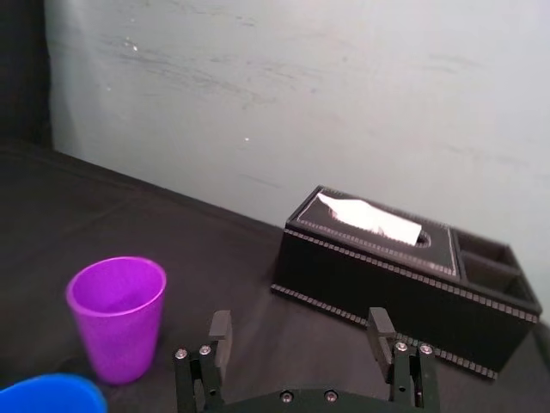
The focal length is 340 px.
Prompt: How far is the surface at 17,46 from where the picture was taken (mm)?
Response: 730 mm

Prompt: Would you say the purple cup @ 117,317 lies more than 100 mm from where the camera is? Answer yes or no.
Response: yes

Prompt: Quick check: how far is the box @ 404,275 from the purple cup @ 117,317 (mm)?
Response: 244 mm

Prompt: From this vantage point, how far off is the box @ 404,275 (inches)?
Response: 12.5 in

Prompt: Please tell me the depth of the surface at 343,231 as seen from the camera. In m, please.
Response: 0.346 m

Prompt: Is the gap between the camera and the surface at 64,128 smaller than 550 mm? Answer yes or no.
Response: no

